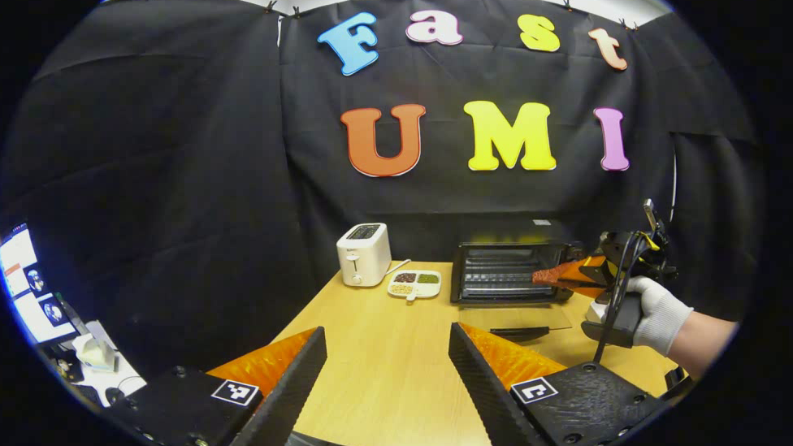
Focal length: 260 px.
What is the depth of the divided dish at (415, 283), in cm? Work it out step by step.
Actual size ≈ 14.8 cm
Edges: (388, 285), (440, 285)
Size in the image = 440 - 388 = 52 px
Distance = focal length · actual size / size in the image = 260 · 14.8 / 52 = 74.0 cm
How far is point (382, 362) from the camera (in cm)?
43.9
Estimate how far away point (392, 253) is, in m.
0.979
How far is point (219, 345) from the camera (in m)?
0.664
